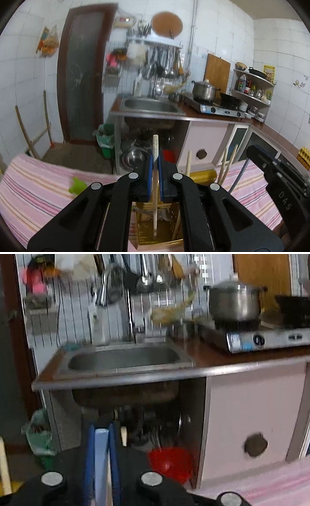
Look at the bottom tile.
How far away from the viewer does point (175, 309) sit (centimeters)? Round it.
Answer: 133
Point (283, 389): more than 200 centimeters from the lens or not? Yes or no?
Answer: No
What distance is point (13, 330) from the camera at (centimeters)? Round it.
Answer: 127
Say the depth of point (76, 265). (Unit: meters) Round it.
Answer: 1.07
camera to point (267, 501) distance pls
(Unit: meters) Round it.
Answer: 0.32
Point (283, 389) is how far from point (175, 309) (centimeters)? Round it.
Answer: 68
